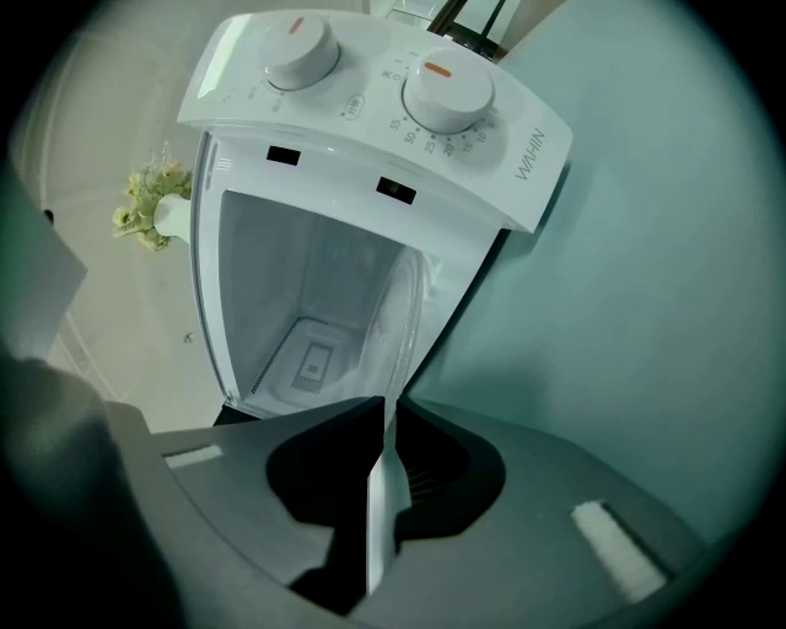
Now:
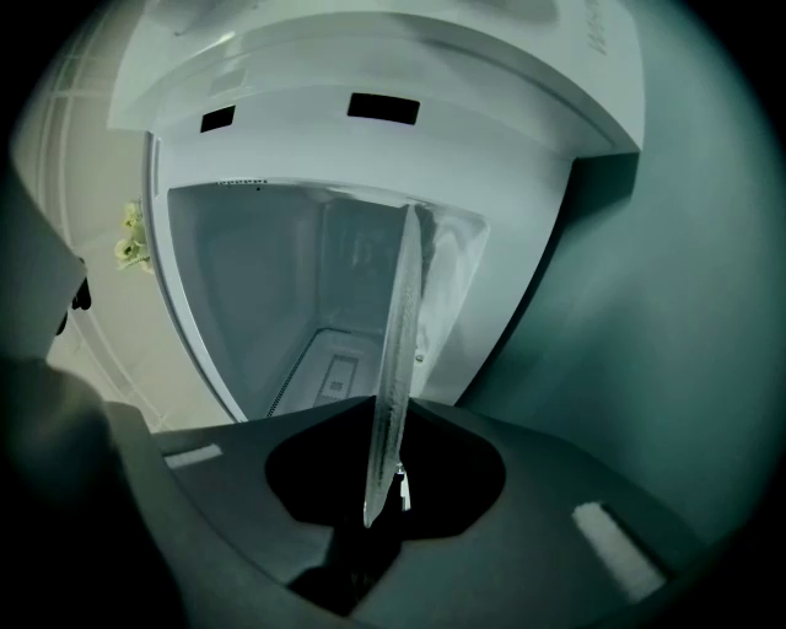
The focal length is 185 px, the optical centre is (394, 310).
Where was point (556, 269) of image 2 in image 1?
[482, 290]
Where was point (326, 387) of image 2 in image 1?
[303, 369]
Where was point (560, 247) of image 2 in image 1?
[487, 277]
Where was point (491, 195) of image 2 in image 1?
[444, 247]
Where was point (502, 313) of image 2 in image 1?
[445, 312]
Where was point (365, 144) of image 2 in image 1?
[382, 210]
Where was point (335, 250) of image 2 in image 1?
[324, 249]
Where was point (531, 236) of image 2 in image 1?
[465, 270]
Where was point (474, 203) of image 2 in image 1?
[434, 250]
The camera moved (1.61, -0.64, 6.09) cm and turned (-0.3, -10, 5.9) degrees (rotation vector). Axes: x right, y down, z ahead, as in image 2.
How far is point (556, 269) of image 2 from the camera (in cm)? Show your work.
Same point in image 1: (482, 290)
Lens distortion: too large to triangulate
Depth: about 7.9 cm
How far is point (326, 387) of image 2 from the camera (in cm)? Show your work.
Same point in image 1: (303, 369)
Lens distortion: small
Corrected for the turn = (303, 369) rotated by (0.3, 10, -5.9) degrees = (346, 371)
Disparity in x = 346 - 326 = 20 px
Pixels from centre = 346 - 394 = -48 px
Depth = (focal length * move right - pixels from centre * move ahead) / disparity = (185 * 1.61 - (-48) * 6.09) / 20 = (297.85 - (-292.32)) / 20 = 590.17 / 20 = 29.5 cm
